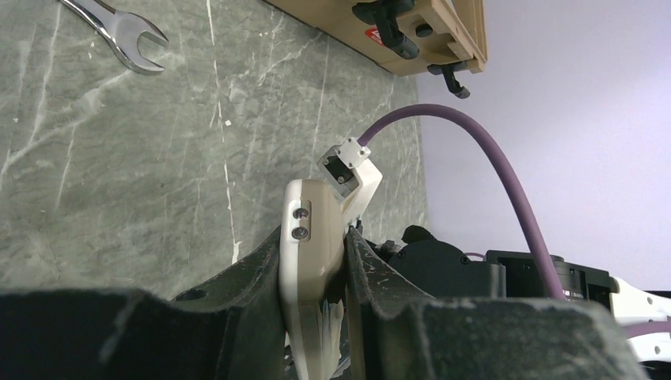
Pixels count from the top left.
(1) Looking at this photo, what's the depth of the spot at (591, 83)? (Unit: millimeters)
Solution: around 670 millimeters
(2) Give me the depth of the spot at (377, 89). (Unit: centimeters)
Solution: around 63.7 centimeters
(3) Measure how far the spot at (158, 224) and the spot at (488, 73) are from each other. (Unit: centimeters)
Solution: around 75.6 centimeters
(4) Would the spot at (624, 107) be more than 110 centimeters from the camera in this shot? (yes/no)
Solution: no
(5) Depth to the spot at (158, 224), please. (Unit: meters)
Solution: around 0.279 meters
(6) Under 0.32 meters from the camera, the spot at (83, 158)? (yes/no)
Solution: yes
